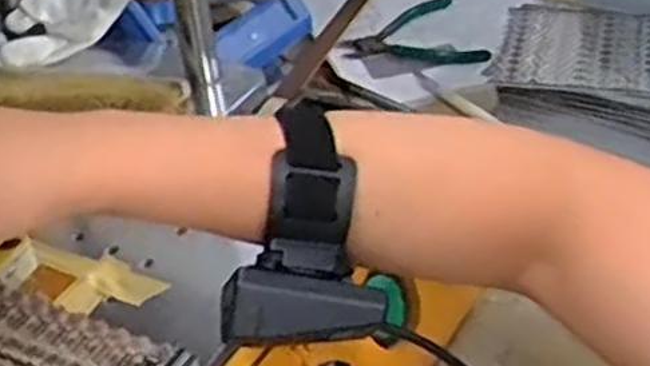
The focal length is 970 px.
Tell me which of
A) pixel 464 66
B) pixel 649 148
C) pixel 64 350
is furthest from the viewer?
pixel 464 66

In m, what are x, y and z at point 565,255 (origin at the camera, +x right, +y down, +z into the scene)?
(0.103, 0.031, 0.419)

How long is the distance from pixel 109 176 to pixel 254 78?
29.7cm

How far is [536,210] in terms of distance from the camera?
41.4cm

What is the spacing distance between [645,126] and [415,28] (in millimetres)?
251

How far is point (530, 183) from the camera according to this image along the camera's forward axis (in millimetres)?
413

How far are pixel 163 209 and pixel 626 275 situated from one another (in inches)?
7.79

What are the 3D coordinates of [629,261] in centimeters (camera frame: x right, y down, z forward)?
(12.8, 3.3, 40.9)

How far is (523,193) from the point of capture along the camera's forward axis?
413mm

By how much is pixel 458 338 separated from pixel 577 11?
33.2 centimetres

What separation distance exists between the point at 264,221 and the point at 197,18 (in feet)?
0.905

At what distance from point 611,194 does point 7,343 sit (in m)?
0.260

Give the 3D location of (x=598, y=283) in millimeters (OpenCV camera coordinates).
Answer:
(117, 43, 416)

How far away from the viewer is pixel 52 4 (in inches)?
28.94

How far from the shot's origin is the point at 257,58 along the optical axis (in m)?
0.844

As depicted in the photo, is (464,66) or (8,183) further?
(464,66)

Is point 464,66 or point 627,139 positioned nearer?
point 627,139

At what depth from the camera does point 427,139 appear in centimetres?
42.2

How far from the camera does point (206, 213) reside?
1.360 ft

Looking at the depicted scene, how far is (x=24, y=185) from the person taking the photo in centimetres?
39.9

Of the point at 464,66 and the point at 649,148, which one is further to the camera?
the point at 464,66

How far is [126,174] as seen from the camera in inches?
15.98

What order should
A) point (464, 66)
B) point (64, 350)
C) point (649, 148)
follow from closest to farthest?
point (64, 350), point (649, 148), point (464, 66)
